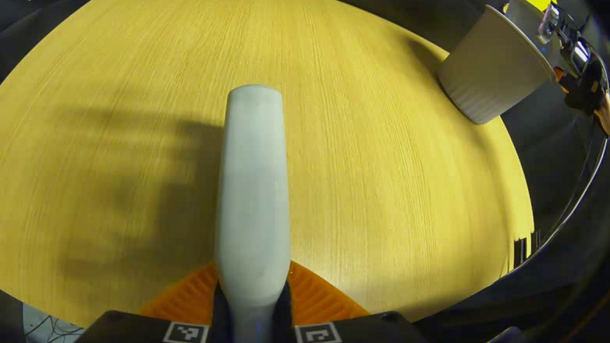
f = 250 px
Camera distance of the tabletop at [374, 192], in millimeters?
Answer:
~270 mm
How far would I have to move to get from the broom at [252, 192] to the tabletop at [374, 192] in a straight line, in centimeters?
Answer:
~18 cm
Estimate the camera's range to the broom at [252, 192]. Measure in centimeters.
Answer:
~12 cm
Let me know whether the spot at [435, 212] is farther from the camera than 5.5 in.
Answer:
yes
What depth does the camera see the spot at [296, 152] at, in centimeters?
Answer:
~25 cm
